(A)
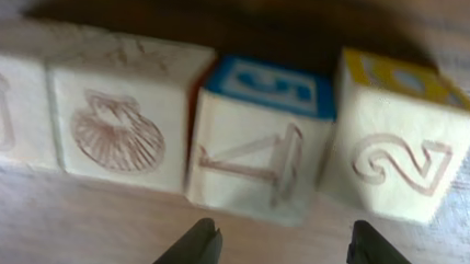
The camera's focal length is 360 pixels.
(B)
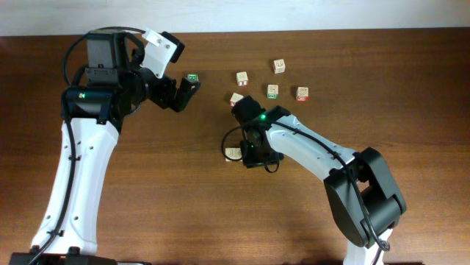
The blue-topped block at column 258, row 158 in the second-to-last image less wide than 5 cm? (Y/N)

Y.

